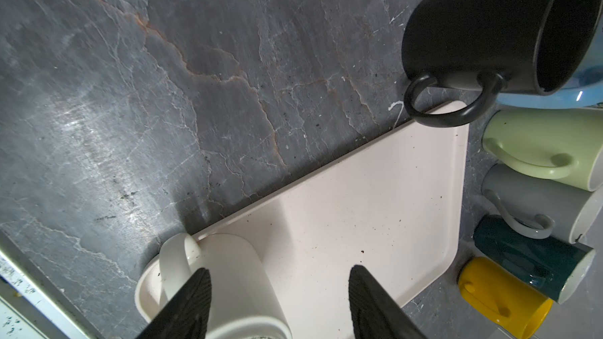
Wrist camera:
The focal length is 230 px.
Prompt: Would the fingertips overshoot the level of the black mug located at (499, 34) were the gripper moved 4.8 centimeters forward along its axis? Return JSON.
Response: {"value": false}

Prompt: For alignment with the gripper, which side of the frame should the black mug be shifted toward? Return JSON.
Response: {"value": "left"}

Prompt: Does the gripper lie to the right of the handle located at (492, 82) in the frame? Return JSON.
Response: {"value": false}

